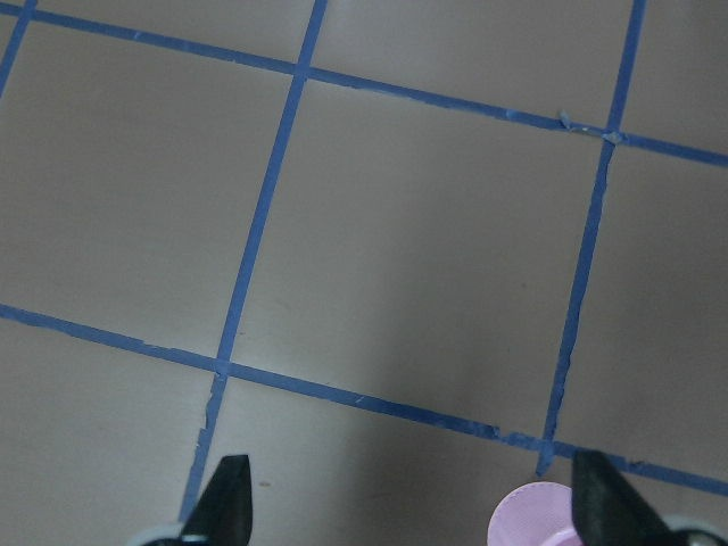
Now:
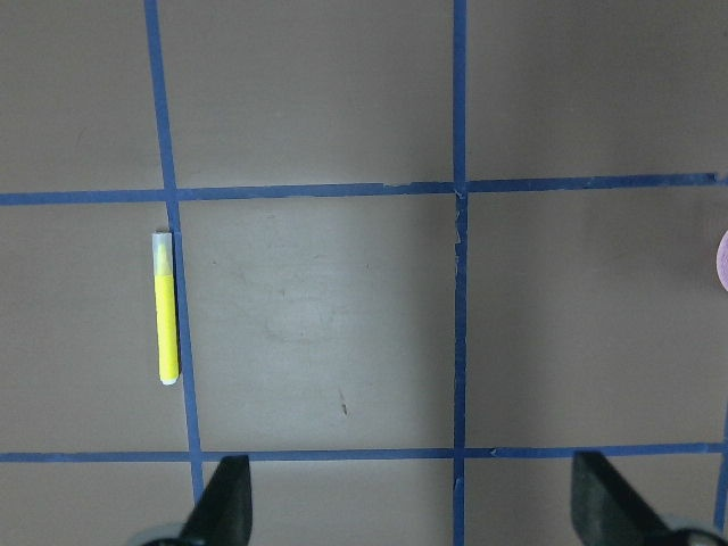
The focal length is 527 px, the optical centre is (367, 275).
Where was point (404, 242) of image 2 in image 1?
[146, 412]
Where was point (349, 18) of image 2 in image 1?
[161, 175]
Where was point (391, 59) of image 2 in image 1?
[189, 222]
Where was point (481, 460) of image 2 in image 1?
out of view
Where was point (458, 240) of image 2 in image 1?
[205, 426]
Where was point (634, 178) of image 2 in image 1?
[408, 409]
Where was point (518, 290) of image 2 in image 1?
[255, 505]
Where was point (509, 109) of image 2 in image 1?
[291, 301]
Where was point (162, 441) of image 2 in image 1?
out of view
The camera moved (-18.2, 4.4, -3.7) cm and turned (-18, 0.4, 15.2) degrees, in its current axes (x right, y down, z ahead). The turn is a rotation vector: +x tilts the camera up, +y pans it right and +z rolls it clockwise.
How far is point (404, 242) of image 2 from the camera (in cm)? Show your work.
Match in image 1: (146, 412)
Lens distortion: small
Corrected for the turn = (146, 412) rotated by (18, -0.4, -15.2) degrees = (172, 296)
Disparity in x = 172 - 404 = -232 px
Pixels from centre = 172 - 367 = -195 px
Depth = (focal length · move right - pixels from centre · move ahead) / disparity = (527 · (-18.2) - (-195) · (-3.7)) / (-232) = (-9591.4 - 721.5) / (-232) = -10312.9 / (-232) = 44.5 cm
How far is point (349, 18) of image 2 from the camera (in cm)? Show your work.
Match in image 1: (161, 175)
Lens distortion: small
Corrected for the turn = (161, 175) rotated by (18, -0.4, -15.2) degrees = (92, 56)
Disparity in x = 92 - 349 = -257 px
Pixels from centre = 92 - 367 = -275 px
Depth = (focal length · move right - pixels from centre · move ahead) / disparity = (527 · (-18.2) - (-275) · (-3.7)) / (-257) = (-9591.4 - 1017.5) / (-257) = -10608.9 / (-257) = 41.3 cm
